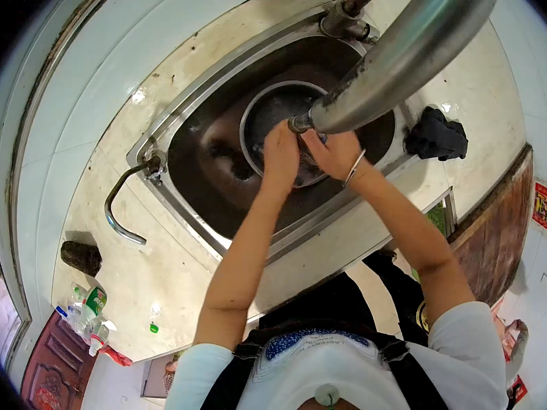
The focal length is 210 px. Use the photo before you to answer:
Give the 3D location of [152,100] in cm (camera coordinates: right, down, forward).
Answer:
(-23.0, -19.8, 31.2)

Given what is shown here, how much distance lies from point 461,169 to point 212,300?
2.045ft

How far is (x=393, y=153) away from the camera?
1.227 feet

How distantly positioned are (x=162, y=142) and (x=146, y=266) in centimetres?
30.1

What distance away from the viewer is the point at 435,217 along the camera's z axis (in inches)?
21.84

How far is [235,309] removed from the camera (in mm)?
273

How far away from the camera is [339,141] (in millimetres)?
265

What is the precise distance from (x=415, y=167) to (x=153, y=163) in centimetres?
53.3

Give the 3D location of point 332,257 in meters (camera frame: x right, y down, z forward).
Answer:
(0.131, 0.118, 0.451)

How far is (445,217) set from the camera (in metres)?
0.494

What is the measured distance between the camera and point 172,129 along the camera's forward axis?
348 mm

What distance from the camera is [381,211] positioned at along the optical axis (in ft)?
0.918

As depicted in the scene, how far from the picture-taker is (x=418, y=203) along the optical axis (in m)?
0.417

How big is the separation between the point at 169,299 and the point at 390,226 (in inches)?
21.81

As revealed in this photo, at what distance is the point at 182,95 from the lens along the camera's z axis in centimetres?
30.8

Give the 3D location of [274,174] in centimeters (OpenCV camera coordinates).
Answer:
(0.1, -4.2, 29.2)
